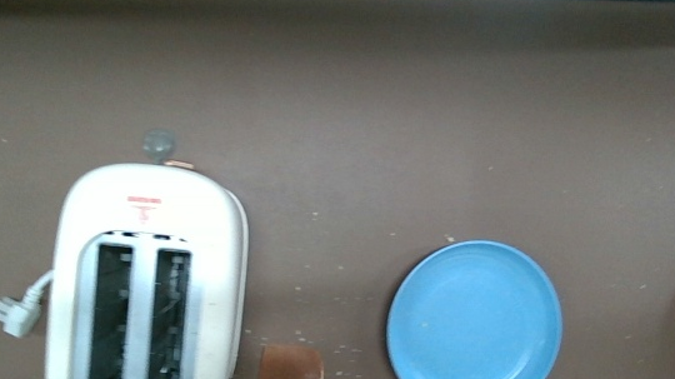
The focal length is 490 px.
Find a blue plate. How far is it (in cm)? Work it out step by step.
Pixel: (473, 332)
Endpoints: (388, 330), (560, 330)
Span in pixels = 560 - 388 = 172 px
Physical span ≈ 19.8 cm
Distance from the camera = focal length * physical span / span in pixels = 490 * 19.8 / 172 = 56.4 cm
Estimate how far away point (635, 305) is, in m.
0.580
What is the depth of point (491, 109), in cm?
54.4
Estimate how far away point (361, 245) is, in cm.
53.5
